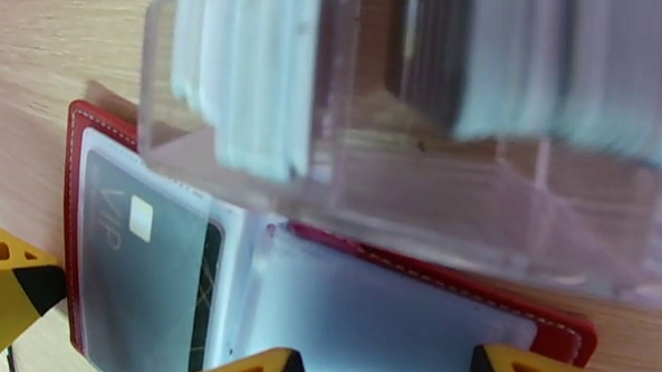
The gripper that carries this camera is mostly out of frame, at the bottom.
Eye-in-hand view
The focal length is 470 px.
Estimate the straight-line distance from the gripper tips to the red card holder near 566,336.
38 mm

